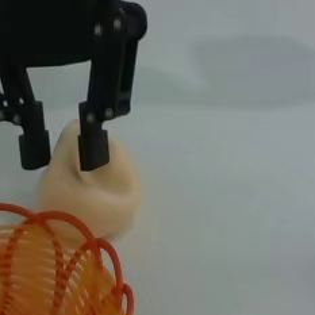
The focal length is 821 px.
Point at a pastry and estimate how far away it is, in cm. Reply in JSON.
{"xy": [103, 191], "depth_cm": 41.1}
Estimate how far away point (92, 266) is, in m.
0.34
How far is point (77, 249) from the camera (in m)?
0.36
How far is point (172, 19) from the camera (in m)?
0.68
